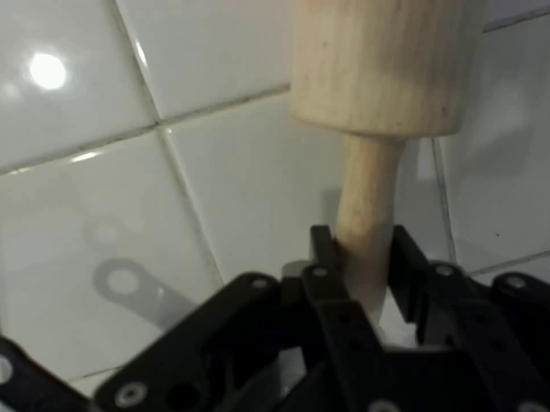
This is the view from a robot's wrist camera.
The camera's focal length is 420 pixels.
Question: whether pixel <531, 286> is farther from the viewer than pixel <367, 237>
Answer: nope

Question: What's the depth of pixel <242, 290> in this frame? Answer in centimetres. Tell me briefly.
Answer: Measured from the camera, pixel <242, 290> is 11.6 centimeters away.

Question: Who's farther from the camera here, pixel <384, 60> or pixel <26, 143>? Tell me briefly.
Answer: Between pixel <384, 60> and pixel <26, 143>, the greater distance from the camera belongs to pixel <26, 143>.

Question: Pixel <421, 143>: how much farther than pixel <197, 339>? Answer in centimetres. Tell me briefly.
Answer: Pixel <421, 143> is farther from the camera than pixel <197, 339> by 8.5 centimeters.

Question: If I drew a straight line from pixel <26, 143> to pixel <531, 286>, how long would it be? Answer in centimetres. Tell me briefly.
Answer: The straight-line distance between pixel <26, 143> and pixel <531, 286> is 19.1 centimeters.

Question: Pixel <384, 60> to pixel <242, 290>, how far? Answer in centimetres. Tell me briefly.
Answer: Pixel <242, 290> lies at a distance from pixel <384, 60> of about 7.8 centimeters.

